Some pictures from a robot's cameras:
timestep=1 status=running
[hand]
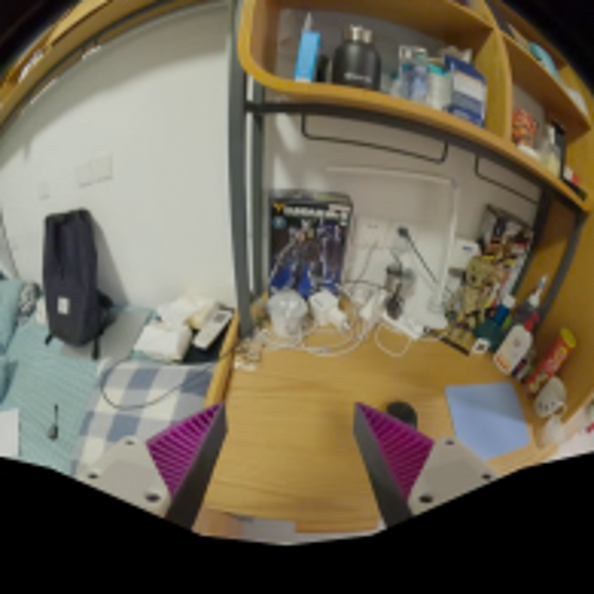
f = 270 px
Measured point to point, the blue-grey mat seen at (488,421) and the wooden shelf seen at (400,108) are 673 mm apart.
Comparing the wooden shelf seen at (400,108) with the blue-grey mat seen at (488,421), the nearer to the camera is the wooden shelf.
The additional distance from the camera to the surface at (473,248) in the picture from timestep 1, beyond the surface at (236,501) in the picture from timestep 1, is 282 mm.
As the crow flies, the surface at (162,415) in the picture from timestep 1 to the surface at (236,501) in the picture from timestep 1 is 252 mm.
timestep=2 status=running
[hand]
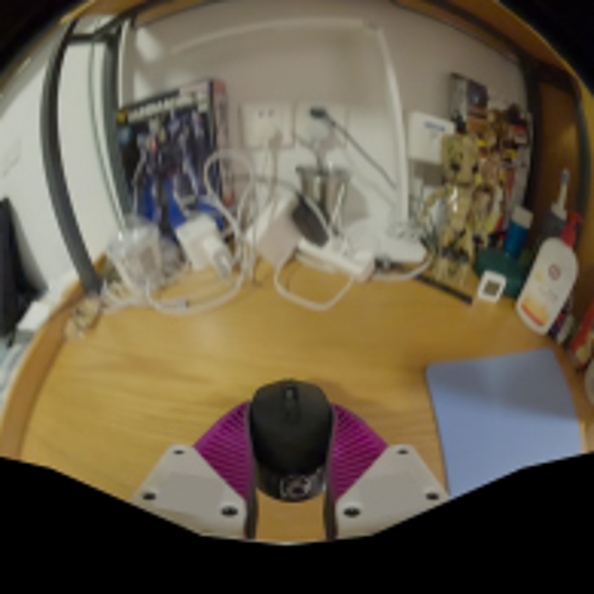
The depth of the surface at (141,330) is 314 mm.
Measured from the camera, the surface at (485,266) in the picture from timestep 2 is 368 mm away.
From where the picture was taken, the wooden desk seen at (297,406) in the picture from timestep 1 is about 515 mm away.
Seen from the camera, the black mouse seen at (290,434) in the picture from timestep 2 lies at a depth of 113 mm.
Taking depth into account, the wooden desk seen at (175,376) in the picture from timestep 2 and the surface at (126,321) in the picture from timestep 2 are 141 mm apart.
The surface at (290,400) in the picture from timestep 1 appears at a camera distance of 526 mm.
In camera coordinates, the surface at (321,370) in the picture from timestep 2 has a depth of 270 mm.
